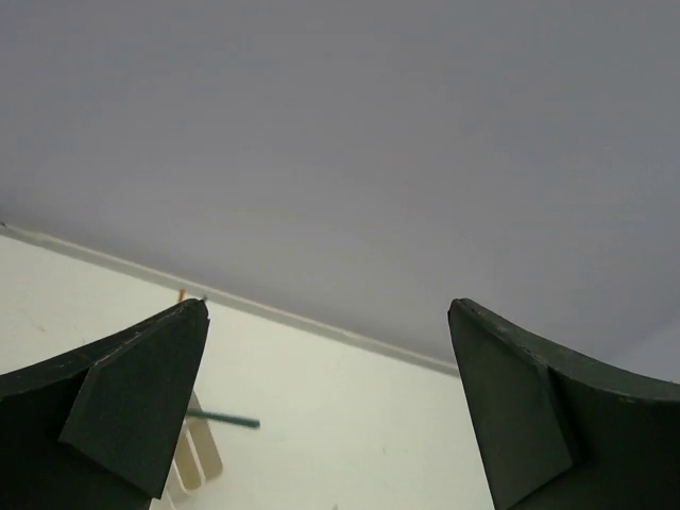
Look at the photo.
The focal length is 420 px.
The distance between the lens and the spot at pixel (408, 194) is 24 inches.
Between the spot at pixel (454, 422) and the spot at pixel (193, 31), the more distant from the lens is the spot at pixel (454, 422).
The camera sees the spot at pixel (442, 389) at a depth of 33 inches.
In camera coordinates, the spot at pixel (254, 123) has a depth of 21 inches.
As the crow flies, the spot at pixel (408, 194) to the spot at pixel (463, 489) is 19 inches.
The straight-line distance between the spot at pixel (454, 422) and the spot at pixel (442, 389) is 3 inches.
Along the camera's viewing axis, the spot at pixel (233, 39) is 18 inches out.
The spot at pixel (463, 489) lies at roughly 27 inches from the camera.
